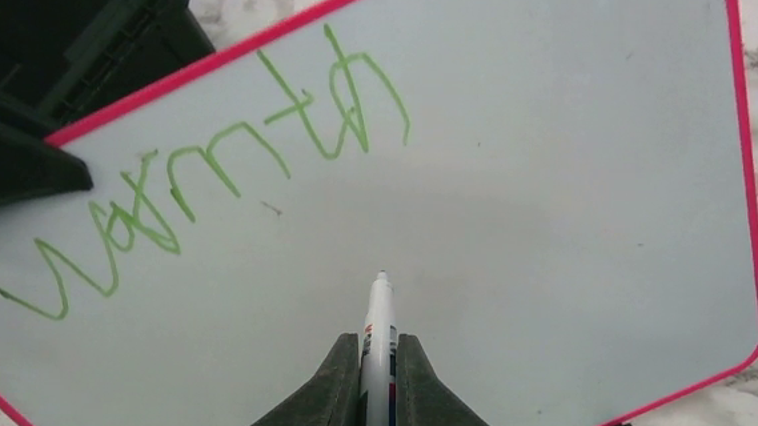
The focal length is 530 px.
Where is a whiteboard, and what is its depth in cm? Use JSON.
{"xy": [514, 136], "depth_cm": 25.8}
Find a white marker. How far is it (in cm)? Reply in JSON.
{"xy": [381, 336], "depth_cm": 14.3}
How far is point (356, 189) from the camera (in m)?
0.259
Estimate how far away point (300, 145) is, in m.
0.246
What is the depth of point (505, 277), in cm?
29.2
